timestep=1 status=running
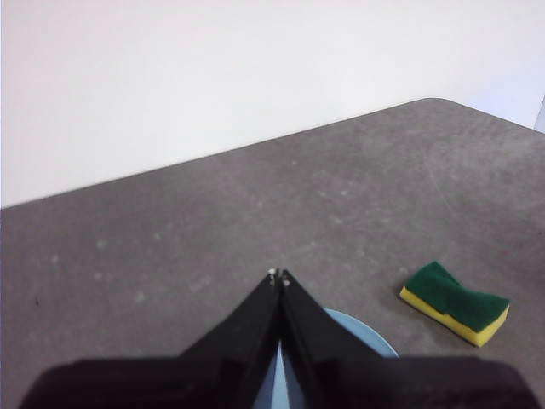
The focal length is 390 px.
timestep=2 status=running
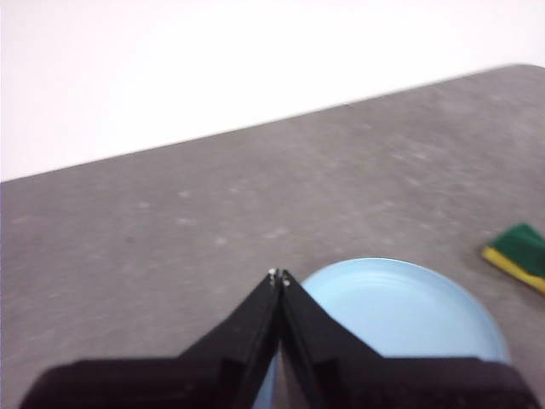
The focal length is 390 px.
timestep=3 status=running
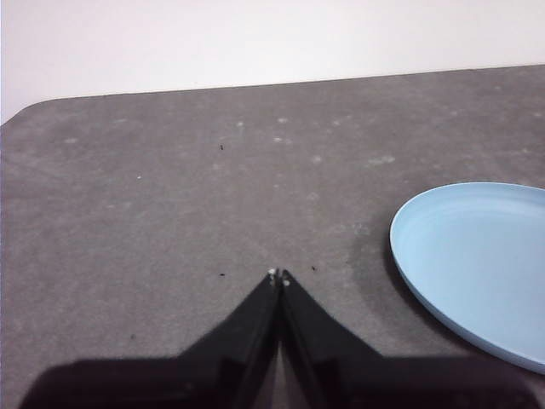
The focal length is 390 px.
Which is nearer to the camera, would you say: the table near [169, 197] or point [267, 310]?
Point [267, 310].
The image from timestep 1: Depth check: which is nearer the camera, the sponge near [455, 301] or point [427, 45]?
The sponge near [455, 301].
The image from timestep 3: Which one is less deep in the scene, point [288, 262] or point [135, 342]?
Point [135, 342].
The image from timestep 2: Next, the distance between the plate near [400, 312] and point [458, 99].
631 mm.
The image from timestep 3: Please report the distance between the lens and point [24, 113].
634 mm.
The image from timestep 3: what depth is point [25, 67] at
666 mm.
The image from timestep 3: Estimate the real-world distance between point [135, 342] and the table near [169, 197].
179 mm.
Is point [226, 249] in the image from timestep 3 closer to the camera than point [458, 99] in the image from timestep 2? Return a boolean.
True
